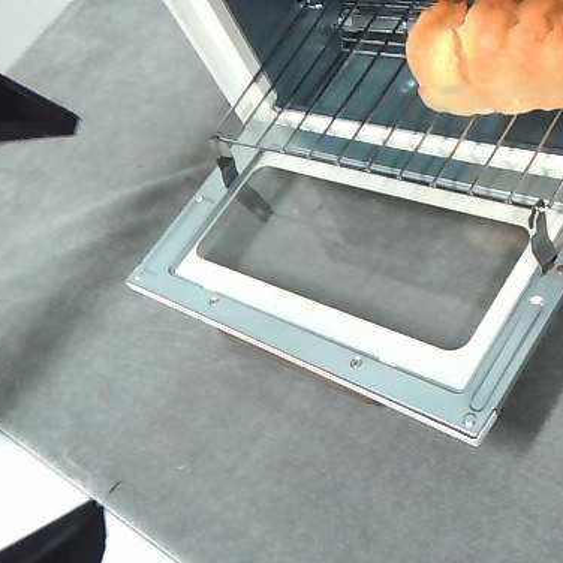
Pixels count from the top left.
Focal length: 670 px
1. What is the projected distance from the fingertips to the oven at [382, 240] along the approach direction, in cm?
About 36.1 cm.
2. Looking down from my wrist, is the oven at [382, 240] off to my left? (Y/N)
N.
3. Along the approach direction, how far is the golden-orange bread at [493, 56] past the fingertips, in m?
About 0.266 m.
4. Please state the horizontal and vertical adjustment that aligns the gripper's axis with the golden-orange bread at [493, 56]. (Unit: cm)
Right: 7.8 cm, up: 9.0 cm.
